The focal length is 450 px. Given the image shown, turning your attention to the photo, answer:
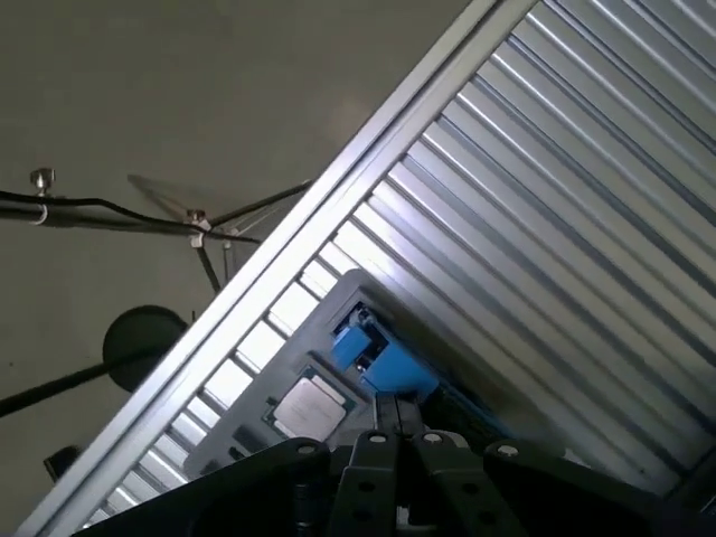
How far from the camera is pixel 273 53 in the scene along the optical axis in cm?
115.0

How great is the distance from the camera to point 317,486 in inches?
3.80

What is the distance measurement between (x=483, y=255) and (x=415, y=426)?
0.230m

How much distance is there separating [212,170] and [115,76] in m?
0.381

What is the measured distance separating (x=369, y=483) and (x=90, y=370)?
1.188m

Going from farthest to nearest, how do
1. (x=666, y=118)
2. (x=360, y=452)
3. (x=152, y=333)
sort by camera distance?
(x=152, y=333), (x=666, y=118), (x=360, y=452)

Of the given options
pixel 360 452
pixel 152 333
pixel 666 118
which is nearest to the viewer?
pixel 360 452

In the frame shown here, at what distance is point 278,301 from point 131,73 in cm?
113.7

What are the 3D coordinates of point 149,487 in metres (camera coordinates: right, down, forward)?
(-0.161, 0.164, 0.339)

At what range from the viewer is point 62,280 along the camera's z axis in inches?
44.85

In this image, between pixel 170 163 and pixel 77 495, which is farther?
pixel 170 163

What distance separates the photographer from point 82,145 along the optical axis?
1162 mm

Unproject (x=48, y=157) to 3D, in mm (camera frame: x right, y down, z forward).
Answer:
(-820, -312, 1163)

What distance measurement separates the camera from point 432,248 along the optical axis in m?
0.340

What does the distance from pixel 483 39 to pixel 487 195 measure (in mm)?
119

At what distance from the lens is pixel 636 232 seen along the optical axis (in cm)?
33.7

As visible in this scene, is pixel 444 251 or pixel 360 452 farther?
pixel 444 251

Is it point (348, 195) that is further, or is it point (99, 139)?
point (99, 139)

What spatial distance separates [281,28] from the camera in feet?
3.782

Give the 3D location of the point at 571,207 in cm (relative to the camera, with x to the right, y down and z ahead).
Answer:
(16.4, -5.2, 33.9)

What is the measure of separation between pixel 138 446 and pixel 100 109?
1.133 m

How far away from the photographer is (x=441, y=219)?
341 millimetres

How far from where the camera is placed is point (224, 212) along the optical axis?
1133 millimetres
